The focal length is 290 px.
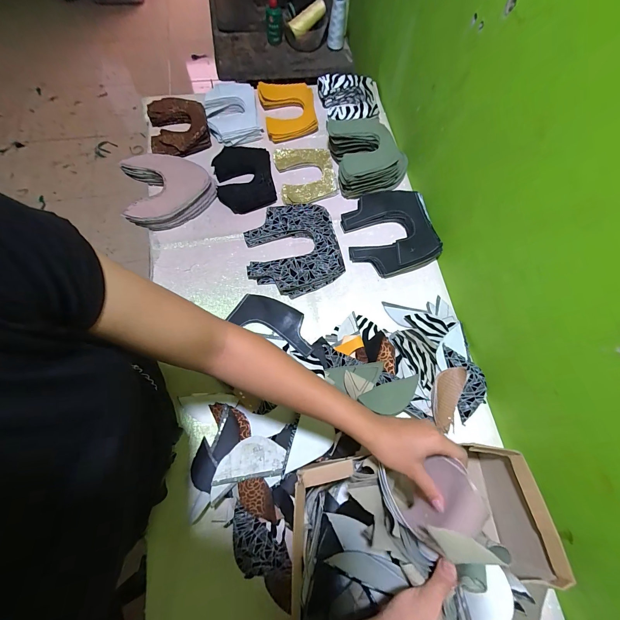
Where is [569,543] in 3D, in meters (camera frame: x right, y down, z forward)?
(0.367, 0.330, 0.415)

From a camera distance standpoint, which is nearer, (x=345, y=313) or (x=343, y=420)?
(x=343, y=420)

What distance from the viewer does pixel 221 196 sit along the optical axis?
0.663m

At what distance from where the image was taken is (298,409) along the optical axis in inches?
13.61

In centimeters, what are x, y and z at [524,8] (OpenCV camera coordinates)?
(27.5, -38.8, 37.8)

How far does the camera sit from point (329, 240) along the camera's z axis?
0.606 m

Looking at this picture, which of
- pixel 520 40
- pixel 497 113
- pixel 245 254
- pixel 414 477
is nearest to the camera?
pixel 414 477

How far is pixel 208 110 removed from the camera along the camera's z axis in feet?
2.412

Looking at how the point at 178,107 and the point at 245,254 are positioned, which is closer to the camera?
the point at 245,254

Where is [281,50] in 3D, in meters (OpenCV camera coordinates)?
(-0.085, -0.771, 0.874)

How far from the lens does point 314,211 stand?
632mm

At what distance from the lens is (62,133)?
177.6cm

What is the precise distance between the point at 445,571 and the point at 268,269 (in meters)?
0.505

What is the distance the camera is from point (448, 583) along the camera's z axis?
0.302m

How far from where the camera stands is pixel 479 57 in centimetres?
45.6

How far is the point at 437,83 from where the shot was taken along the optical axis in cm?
56.8

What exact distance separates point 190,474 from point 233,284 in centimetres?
34.5

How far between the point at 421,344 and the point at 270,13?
3.253ft

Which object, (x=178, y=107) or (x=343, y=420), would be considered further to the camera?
(x=178, y=107)

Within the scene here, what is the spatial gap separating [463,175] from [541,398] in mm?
409

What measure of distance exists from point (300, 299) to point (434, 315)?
26.9 cm

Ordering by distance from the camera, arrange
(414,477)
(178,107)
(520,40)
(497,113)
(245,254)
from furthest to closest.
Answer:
(178,107), (245,254), (497,113), (520,40), (414,477)

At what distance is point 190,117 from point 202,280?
44.0 centimetres
